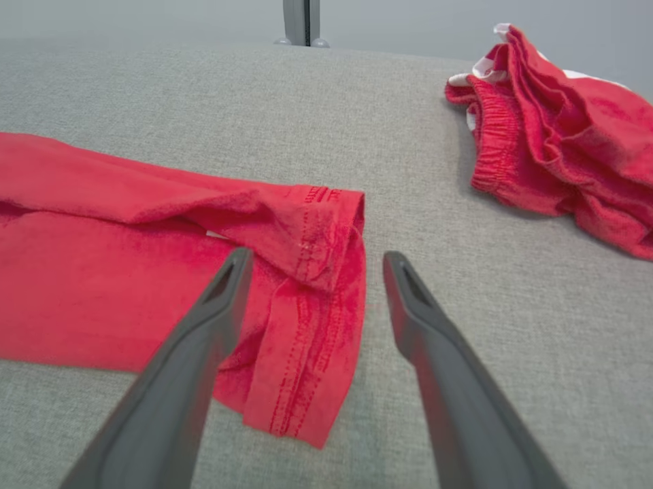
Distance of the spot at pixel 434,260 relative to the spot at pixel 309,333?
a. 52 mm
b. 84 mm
b

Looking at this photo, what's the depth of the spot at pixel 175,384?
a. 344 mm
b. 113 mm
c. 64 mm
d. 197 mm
c

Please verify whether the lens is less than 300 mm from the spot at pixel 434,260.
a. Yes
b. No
a

